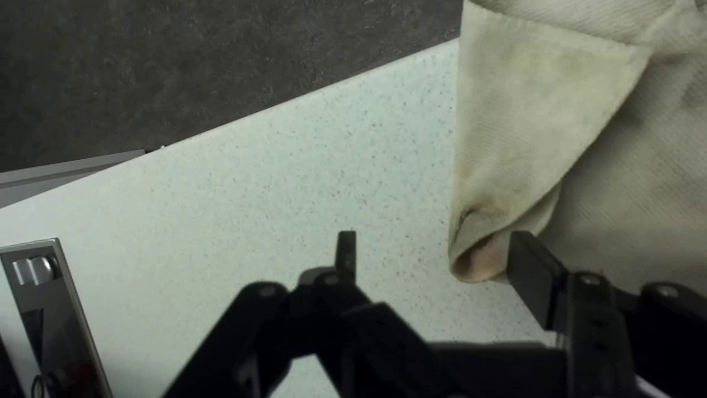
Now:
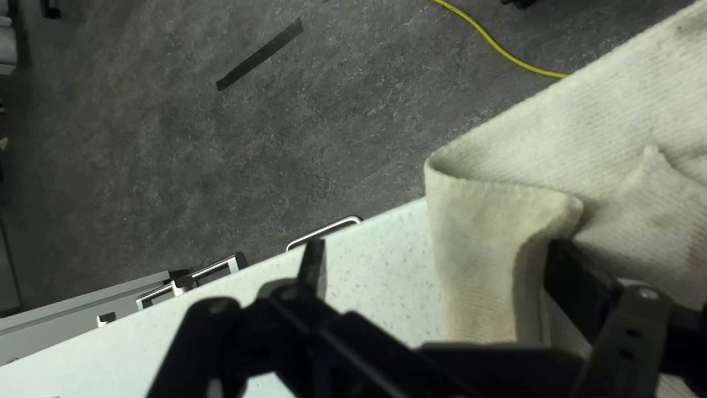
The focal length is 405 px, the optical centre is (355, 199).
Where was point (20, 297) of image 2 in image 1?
out of view
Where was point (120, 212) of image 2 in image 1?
[90, 85]
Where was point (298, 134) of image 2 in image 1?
[288, 17]
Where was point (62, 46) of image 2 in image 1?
out of view
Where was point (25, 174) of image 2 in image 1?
out of view
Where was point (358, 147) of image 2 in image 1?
[351, 38]
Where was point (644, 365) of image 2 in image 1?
on the gripper
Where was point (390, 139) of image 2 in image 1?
[384, 33]
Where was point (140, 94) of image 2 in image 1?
out of view
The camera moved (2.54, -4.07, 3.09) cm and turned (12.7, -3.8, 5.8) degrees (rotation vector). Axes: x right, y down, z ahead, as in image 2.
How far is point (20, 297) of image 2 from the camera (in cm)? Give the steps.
In image 1: out of view, so can't triangulate
Estimated depth ≈ 331.8 cm
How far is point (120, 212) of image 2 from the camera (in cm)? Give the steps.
In image 1: (90, 85)
Lens distortion: small
Without the rotation = (90, 85) rotated by (-12.7, 3.8, -5.8) degrees = (129, 204)
Shift in x = 129 - 120 = 9 px, too small to triangulate
Estimated depth ≈ 219.8 cm
